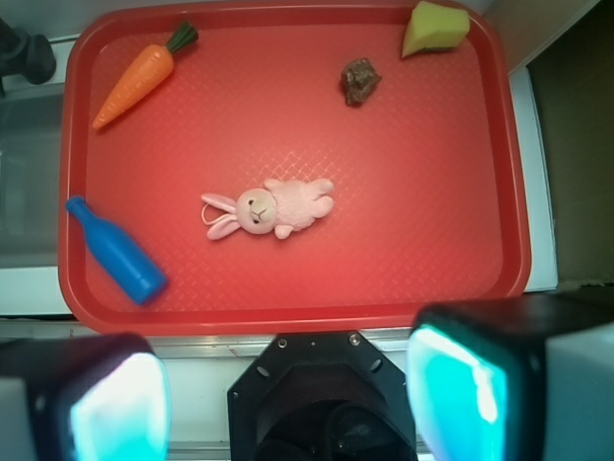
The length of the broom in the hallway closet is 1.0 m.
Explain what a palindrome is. A palindrome is a word or phrase that reads the same forwards and backwards.
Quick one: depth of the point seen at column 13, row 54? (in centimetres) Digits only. 26.6
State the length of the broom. The broom is 1.0 m long.
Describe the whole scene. A red tray with rounded corners holds several small items, including a toy carrot, a blue bottle, a pink plush bunny, a brown lump and a yellow-green chunk. Two dark gripper fingers with bright cyan glowing areas reach in from the bottom of the view.
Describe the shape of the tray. Rectangular with rounded corners
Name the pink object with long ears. A plush bunny
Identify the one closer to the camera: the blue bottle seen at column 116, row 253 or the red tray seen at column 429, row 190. blue bottle
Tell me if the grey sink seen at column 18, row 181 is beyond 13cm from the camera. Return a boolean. true
